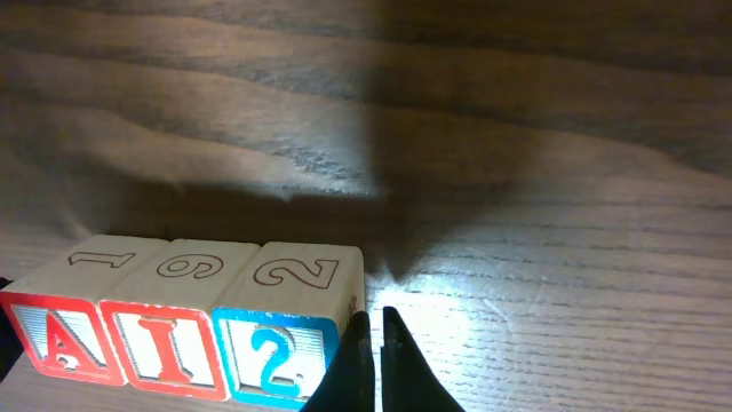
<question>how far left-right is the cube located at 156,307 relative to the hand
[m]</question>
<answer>0.048 metres to the left</answer>
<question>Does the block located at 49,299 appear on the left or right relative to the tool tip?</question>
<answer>left</answer>
